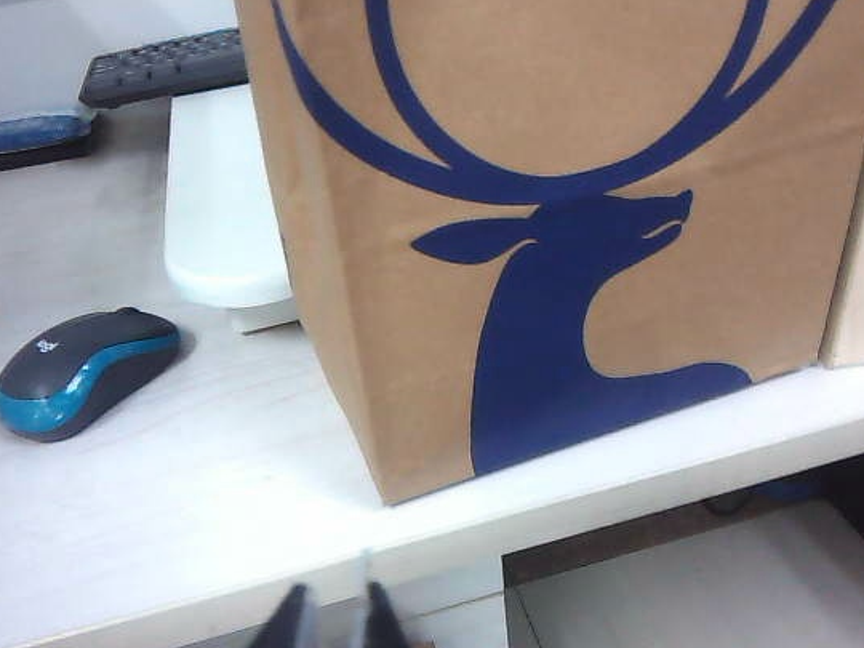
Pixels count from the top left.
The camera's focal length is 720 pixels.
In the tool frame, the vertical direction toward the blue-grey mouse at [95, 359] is down.
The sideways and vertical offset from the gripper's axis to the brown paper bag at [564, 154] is 5.6 cm right and 1.2 cm up.
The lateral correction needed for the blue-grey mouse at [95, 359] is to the left.
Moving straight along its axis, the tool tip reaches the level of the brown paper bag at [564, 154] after 16.5 cm.
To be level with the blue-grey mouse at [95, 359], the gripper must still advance 23.1 cm.
